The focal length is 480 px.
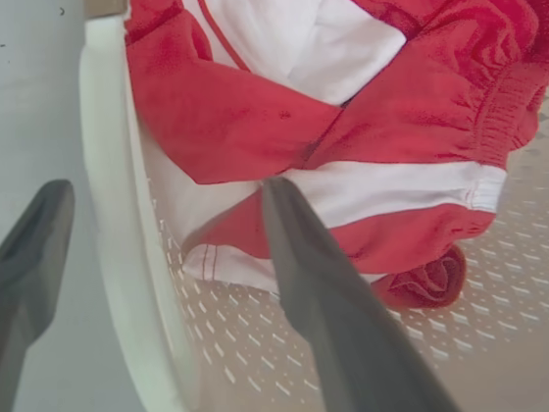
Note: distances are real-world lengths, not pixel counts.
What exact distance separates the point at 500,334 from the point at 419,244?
0.062 metres

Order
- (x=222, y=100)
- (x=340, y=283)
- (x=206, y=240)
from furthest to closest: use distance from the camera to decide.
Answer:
(x=206, y=240) → (x=222, y=100) → (x=340, y=283)

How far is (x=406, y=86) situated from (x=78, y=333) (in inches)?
9.40

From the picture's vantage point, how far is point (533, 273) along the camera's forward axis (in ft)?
0.973

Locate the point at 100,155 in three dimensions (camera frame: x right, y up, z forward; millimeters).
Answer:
(-40, 12, 107)

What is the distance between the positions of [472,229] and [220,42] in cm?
15.4

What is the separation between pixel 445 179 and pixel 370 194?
0.114ft

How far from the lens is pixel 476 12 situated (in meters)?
0.265

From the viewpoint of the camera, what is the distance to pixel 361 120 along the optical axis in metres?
0.234

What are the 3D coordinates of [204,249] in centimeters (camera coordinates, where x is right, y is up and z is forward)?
(-4.0, -2.5, 27.3)

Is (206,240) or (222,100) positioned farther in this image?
(206,240)

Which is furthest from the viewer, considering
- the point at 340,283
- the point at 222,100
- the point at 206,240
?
the point at 206,240

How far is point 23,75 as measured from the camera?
0.792 ft

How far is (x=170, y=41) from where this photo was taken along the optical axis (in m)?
0.220

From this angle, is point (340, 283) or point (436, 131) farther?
point (436, 131)

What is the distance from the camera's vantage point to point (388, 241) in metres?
0.242

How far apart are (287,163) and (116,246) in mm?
144

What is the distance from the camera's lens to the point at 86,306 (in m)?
0.296

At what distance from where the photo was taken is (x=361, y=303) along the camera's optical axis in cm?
7.6

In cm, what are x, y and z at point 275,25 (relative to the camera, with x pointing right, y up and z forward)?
(0.1, 9.6, 25.3)

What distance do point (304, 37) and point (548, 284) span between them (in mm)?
184

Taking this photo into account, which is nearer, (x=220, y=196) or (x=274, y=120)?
(x=274, y=120)

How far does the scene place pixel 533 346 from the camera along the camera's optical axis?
0.252 meters
